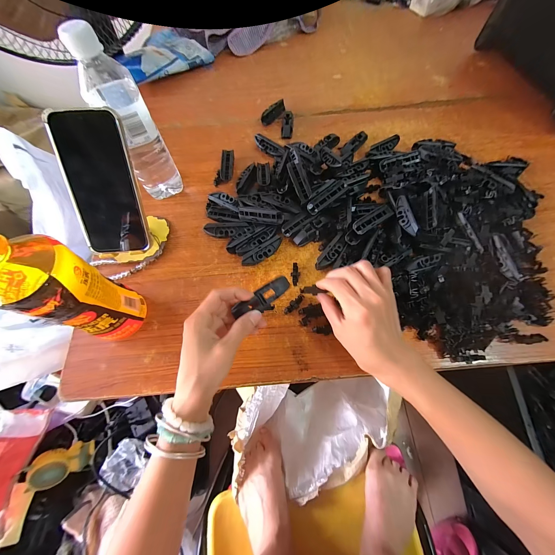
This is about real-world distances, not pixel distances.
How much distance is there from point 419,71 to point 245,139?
0.43 metres

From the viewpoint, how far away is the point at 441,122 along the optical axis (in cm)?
48.6

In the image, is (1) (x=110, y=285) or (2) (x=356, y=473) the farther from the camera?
(2) (x=356, y=473)

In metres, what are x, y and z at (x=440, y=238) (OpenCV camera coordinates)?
(0.226, -0.055, 0.337)

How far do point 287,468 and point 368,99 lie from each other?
29.76 inches

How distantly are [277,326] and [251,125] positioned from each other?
0.42 metres

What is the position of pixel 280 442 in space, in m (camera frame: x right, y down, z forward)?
(0.007, 0.325, 0.478)

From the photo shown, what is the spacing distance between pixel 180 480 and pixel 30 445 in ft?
1.58

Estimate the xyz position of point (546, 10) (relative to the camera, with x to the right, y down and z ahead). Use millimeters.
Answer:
(504, -502, 455)

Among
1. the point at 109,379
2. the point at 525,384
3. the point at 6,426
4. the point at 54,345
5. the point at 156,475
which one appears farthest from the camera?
the point at 525,384

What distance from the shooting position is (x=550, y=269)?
350 millimetres

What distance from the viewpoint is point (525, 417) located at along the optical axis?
529 mm

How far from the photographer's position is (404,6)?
67.0 cm

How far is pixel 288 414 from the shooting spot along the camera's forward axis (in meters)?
0.52

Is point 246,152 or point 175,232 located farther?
point 246,152

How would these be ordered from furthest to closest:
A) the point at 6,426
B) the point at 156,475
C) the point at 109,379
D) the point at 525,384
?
1. the point at 525,384
2. the point at 6,426
3. the point at 109,379
4. the point at 156,475

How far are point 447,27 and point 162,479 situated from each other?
108.2cm

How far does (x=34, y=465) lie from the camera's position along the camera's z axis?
0.49 metres

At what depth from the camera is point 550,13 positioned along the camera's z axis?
450 mm

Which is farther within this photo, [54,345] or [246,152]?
[246,152]

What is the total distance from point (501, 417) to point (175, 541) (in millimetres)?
695

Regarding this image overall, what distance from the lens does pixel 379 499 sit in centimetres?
38.1

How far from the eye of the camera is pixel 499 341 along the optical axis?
12.33 inches
